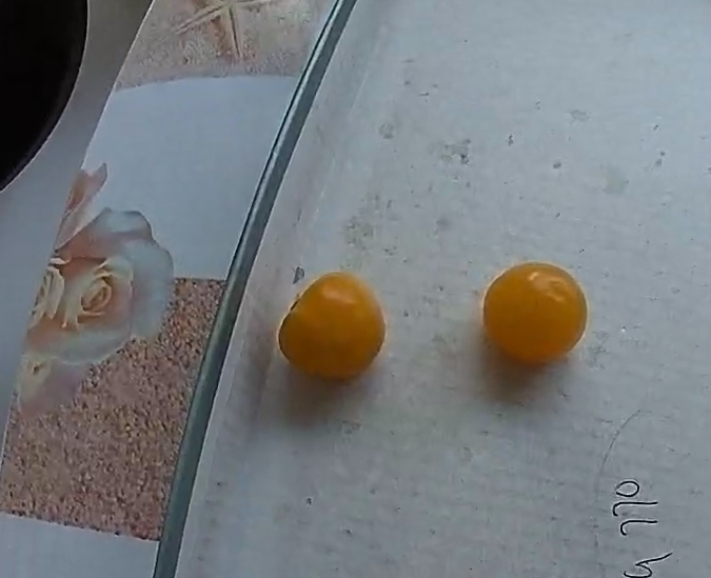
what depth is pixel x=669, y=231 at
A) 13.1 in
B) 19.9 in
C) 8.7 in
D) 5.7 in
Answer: D) 5.7 in
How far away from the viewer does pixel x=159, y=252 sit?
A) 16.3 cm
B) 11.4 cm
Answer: A) 16.3 cm
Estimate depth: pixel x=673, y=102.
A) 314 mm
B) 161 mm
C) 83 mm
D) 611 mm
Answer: B) 161 mm
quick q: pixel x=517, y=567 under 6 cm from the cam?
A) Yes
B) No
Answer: B) No
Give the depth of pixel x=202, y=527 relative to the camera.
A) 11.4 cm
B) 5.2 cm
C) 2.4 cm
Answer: A) 11.4 cm
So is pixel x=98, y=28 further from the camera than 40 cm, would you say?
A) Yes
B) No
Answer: A) Yes
